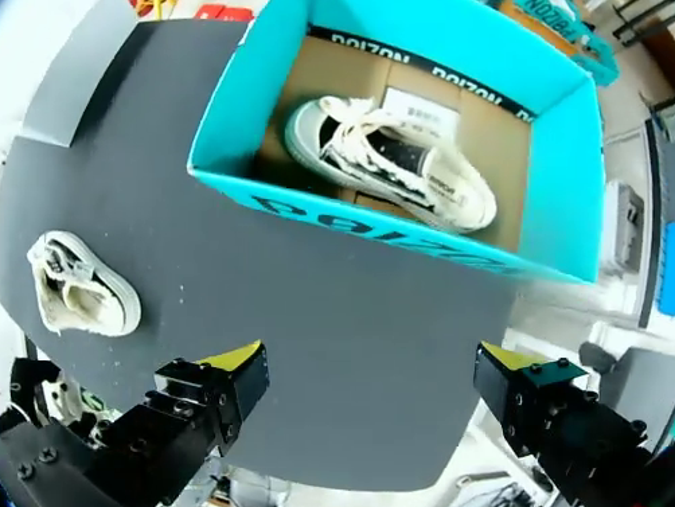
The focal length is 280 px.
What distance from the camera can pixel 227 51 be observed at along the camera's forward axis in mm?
334

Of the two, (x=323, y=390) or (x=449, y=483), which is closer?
(x=323, y=390)

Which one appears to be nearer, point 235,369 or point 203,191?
point 235,369

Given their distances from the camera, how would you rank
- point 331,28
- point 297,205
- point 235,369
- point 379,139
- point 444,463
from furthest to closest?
point 444,463 → point 331,28 → point 379,139 → point 297,205 → point 235,369

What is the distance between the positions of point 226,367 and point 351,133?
239 mm

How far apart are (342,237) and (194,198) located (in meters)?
0.200

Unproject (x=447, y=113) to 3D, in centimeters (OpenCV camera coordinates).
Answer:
(15.1, -20.1, 35.0)

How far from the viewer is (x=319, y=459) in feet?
1.130

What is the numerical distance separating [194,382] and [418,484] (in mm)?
495

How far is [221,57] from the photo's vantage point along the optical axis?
333mm

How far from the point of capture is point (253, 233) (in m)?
0.338

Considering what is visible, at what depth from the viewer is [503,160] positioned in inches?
13.87

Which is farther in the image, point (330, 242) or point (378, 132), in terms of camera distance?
point (330, 242)

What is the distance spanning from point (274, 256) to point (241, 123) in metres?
0.160

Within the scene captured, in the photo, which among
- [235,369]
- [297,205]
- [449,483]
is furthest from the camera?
[449,483]

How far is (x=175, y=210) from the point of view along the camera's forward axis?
13.03 inches

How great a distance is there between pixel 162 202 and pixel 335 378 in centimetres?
32.8

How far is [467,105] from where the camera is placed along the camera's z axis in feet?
1.145

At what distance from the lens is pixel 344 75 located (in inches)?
13.38

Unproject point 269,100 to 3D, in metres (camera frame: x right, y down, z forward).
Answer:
(-0.088, -0.186, 0.307)

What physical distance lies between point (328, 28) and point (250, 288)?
1.209ft

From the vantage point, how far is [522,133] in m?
0.353

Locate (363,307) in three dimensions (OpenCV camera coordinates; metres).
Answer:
(0.032, 0.066, 0.347)
